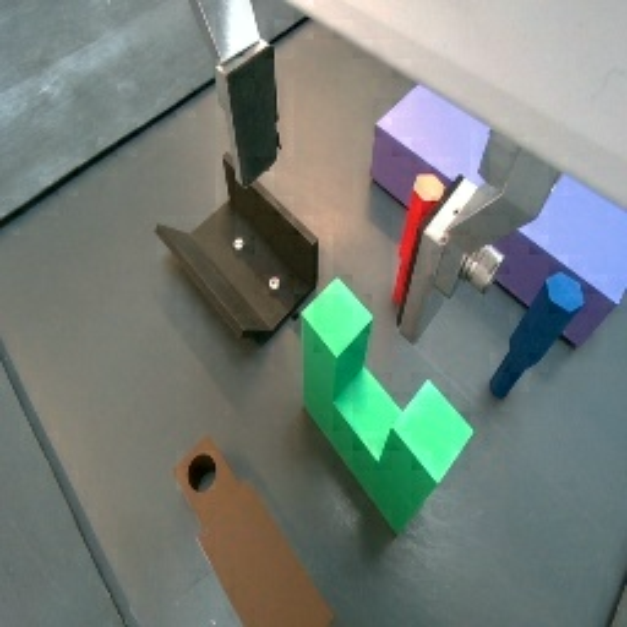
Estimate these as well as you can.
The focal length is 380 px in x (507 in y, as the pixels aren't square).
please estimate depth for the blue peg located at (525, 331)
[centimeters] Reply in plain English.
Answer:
Depth: 25.6cm.
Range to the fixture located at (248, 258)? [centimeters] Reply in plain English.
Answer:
About 36.5cm from the camera.
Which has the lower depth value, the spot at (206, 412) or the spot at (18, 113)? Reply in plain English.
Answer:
It's the spot at (206, 412).
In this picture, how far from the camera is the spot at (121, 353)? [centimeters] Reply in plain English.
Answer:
32.9cm from the camera.
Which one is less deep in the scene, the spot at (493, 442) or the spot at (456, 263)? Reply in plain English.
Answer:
Looks like the spot at (456, 263).
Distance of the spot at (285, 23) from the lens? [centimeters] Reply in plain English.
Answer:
Maybe 54.1cm.
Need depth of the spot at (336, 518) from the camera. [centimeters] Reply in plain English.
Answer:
The depth is 27.2cm.
